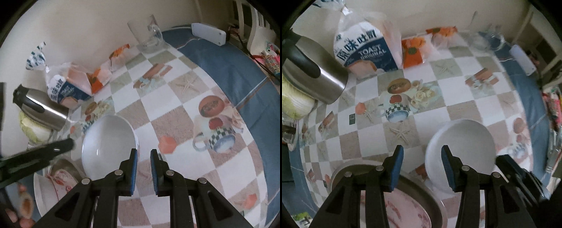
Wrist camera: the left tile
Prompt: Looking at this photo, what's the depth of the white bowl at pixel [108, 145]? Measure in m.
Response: 0.179 metres.

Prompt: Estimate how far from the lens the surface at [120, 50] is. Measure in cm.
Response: Somewhere near 28.5 centimetres.

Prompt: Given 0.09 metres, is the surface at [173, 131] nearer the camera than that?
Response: no

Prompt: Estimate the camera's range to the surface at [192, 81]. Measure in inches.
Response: It's about 7.4 inches away.

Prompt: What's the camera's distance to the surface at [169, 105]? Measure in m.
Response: Maybe 0.193 metres.

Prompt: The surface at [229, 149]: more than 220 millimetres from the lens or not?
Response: no

